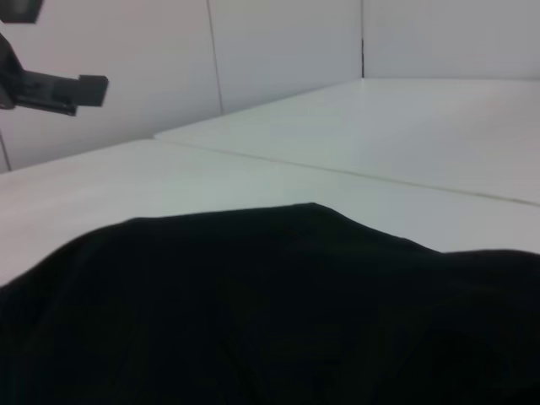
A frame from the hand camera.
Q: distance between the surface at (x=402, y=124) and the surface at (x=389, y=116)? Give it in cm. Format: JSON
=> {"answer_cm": 6.2}
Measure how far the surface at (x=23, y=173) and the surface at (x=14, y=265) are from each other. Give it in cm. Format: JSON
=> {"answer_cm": 31.7}
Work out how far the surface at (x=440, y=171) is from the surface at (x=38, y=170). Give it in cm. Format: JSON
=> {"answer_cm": 51.4}
